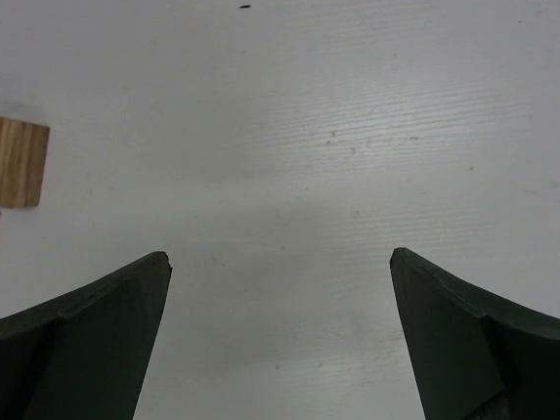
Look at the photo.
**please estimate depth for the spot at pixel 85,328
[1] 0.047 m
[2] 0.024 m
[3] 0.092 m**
[3] 0.092 m

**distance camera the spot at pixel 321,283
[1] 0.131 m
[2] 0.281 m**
[2] 0.281 m

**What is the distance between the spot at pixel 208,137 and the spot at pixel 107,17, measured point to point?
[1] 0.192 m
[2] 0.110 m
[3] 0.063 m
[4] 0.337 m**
[2] 0.110 m

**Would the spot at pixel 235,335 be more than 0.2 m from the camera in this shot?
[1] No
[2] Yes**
[2] Yes

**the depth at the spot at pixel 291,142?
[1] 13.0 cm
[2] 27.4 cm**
[2] 27.4 cm

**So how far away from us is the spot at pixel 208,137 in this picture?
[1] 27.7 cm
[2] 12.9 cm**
[1] 27.7 cm

